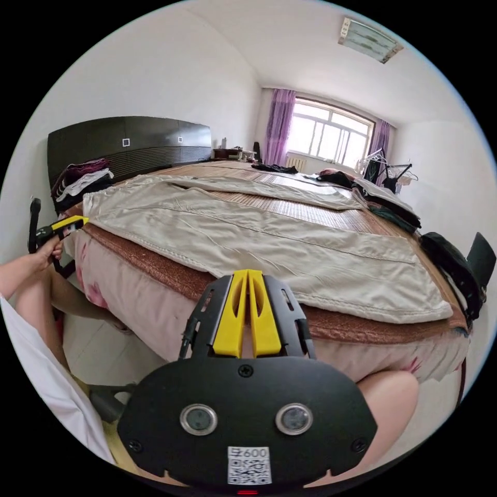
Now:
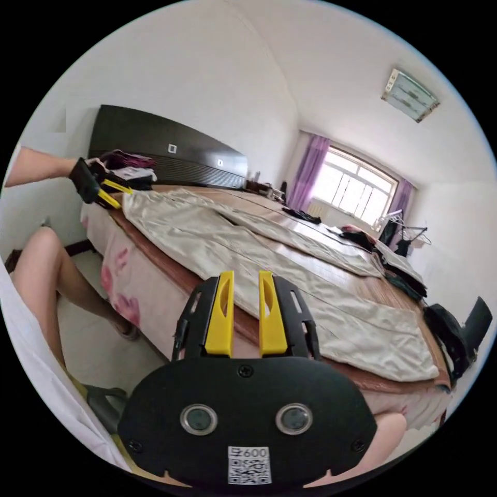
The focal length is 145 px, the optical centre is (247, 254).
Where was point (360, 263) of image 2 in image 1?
[338, 199]
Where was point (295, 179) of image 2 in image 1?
[266, 137]
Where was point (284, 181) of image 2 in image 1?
[255, 142]
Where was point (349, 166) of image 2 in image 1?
[320, 114]
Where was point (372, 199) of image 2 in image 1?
[351, 143]
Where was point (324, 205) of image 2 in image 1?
[302, 157]
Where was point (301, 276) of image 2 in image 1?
[256, 217]
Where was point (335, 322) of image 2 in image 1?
[294, 255]
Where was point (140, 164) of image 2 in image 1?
[95, 168]
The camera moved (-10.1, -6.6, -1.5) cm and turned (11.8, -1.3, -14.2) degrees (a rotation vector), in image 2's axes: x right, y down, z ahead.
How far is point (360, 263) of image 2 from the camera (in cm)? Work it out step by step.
In image 1: (338, 199)
Lens distortion: too large to triangulate
Estimated depth ~ 62.4 cm
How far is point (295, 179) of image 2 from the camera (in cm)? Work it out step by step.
In image 1: (266, 137)
Lens distortion: too large to triangulate
Estimated depth ~ 369.1 cm
